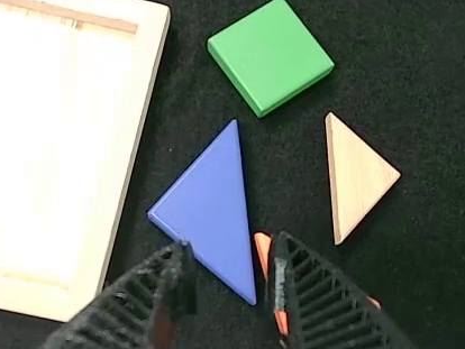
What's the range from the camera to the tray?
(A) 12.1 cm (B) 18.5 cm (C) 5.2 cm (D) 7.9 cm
(B)
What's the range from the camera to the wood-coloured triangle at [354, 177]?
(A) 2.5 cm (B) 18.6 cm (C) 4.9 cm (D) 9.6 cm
(B)
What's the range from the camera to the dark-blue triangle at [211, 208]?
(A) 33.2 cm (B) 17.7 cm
(B)
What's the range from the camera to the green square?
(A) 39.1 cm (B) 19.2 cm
(B)
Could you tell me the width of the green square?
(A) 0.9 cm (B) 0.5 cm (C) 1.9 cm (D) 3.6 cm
(D)
